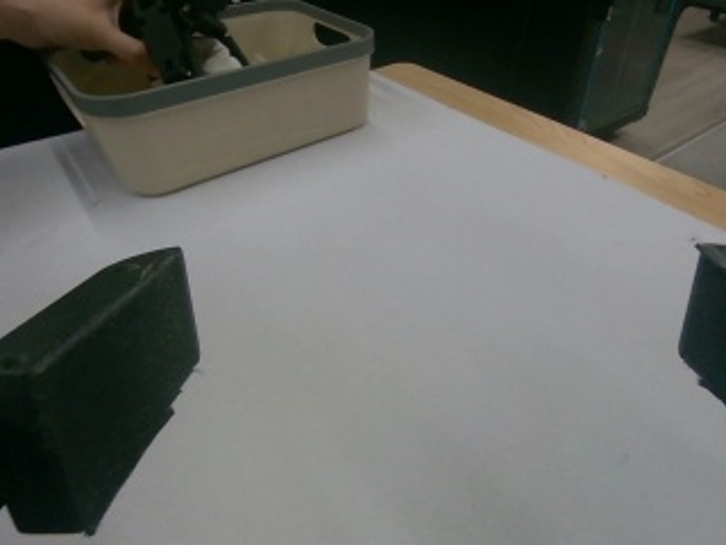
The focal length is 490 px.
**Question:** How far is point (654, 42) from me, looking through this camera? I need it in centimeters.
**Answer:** Somewhere near 173.9 centimeters.

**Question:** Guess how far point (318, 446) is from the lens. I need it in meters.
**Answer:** Approximately 0.252 meters.

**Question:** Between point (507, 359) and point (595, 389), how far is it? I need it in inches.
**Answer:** Approximately 2.0 inches.

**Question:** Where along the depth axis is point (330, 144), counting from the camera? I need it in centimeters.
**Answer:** Depth: 49.9 centimeters.

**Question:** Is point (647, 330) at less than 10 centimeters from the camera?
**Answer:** no

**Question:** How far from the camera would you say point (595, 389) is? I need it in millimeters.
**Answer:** Approximately 266 millimeters.

